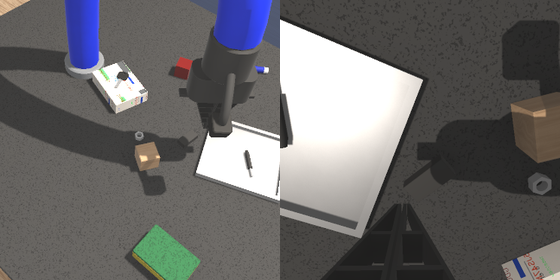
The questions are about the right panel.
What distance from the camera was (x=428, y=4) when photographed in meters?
0.14

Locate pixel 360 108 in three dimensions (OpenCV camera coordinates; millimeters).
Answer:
(-46, -25, 160)

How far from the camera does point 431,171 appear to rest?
0.17 meters

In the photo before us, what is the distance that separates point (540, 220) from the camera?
199 millimetres

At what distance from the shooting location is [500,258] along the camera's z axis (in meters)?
0.21

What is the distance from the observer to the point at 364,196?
0.19 metres

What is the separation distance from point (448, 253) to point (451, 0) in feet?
0.73

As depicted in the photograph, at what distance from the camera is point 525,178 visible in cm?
18.4

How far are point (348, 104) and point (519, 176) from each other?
0.16 meters

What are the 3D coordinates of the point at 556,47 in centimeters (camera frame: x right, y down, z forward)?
(10.2, -6.9, 14.7)

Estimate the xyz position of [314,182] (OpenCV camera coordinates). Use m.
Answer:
(-0.091, 0.036, 0.181)

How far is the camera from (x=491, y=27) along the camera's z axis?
0.14 m

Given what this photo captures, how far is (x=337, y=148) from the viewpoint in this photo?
17.1 centimetres

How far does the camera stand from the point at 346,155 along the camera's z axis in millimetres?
173
